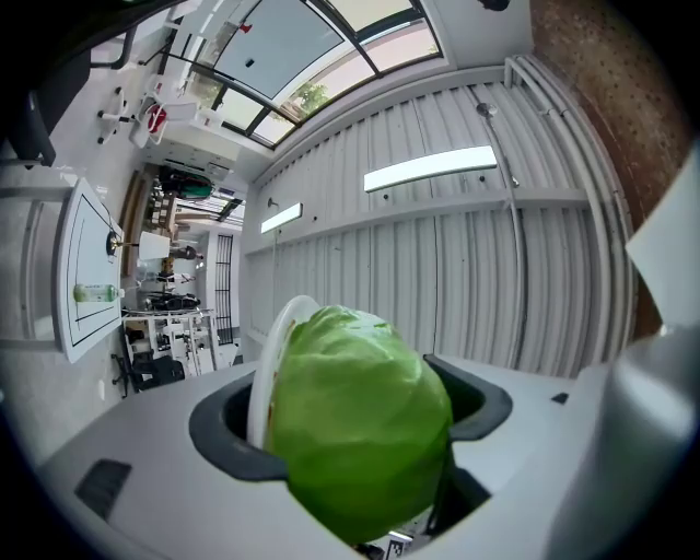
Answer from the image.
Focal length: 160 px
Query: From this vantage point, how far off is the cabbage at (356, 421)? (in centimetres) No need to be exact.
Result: I'd say 6 centimetres.
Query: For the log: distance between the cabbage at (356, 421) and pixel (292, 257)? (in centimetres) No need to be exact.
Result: The distance is about 293 centimetres.
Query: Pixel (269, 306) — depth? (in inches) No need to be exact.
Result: Roughly 127 inches from the viewpoint.
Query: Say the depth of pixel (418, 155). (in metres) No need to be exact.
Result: 1.55 metres or so.
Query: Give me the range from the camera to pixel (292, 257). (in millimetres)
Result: Depth: 2765 millimetres.
